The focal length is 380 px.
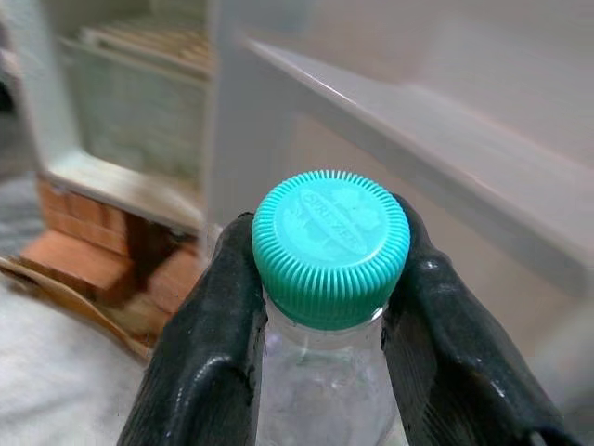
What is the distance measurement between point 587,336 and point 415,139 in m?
0.137

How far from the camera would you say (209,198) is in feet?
1.404

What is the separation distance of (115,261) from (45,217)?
0.611 feet

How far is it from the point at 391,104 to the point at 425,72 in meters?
0.035

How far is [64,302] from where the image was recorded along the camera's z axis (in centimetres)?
76.2

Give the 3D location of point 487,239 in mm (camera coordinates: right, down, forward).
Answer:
(118, 13, 229)

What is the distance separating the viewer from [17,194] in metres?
0.963

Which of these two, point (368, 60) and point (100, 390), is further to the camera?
point (100, 390)

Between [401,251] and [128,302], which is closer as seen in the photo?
[401,251]

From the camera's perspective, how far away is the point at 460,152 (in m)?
0.220

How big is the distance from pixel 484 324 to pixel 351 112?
0.206m

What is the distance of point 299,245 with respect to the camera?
0.233 ft

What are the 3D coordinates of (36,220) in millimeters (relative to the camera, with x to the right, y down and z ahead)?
(-634, 5, 916)

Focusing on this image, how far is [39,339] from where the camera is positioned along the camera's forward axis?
707 millimetres

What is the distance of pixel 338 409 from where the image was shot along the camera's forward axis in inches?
4.28

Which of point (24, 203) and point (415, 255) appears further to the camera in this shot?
point (24, 203)

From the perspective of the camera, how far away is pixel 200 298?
0.065 metres

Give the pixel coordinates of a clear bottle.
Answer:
(320,390)
